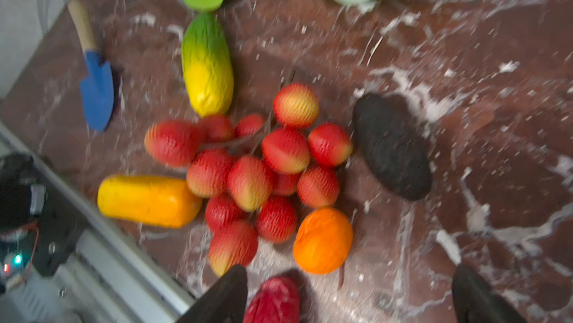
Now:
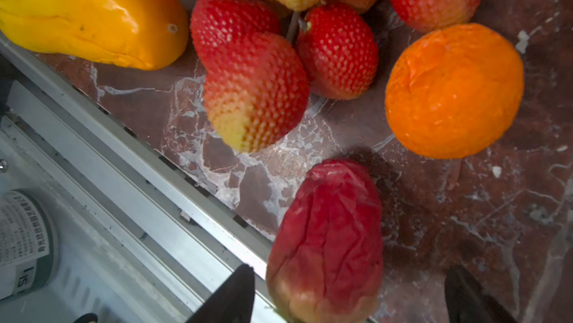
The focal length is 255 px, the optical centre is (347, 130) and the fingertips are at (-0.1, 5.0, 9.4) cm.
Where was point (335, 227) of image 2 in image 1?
[268, 317]
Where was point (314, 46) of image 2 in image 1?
[261, 220]
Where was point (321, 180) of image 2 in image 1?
[266, 290]
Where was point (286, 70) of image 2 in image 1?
[244, 239]
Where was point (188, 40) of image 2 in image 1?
[200, 209]
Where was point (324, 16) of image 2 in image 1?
[266, 206]
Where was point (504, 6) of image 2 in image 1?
[357, 189]
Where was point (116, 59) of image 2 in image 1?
[161, 222]
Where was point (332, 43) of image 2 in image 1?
[269, 219]
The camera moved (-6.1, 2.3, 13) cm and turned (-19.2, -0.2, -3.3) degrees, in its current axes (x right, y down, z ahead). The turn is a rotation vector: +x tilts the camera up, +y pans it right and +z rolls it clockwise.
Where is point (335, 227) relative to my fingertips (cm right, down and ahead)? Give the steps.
Same point in image 1: (268, 317)
Lens distortion: small
Without the rotation = (268, 317) rotated by (19.2, 0.2, 3.3) degrees = (274, 204)
Parallax in x = 274 - 335 = -61 px
Pixels from centre = 274 - 347 = -73 px
Depth = (focal length * move right - pixels from centre * move ahead) / parallax = (255 * (-6.1) - (-73) * 13) / (-61) = (-1555.5 - (-949)) / (-61) = -606.5 / (-61) = 9.9 cm
Right of the camera ~ -0.5 cm
Down from the camera ~ 3.5 cm
From the fingertips = (right, down, depth) - fingertips = (-0.5, 3.5, 9.9) - (-0.1, 5.0, 9.4) = (-0.4, -1.5, 0.5) cm
Between the fingers? maybe
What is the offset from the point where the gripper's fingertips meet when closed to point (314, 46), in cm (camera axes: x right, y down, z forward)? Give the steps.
Same point in image 1: (261, 220)
Lens distortion: small, but non-square pixels can throw off triangulation
Depth by eye ~ 9.9 cm
Right of the camera ~ -1.3 cm
Down from the camera ~ -3.0 cm
From the fingertips = (right, down, depth) - fingertips = (-1.3, -3.0, 9.9) - (-0.1, 5.0, 9.4) = (-1.2, -8.0, 0.5) cm
Between the fingers? no
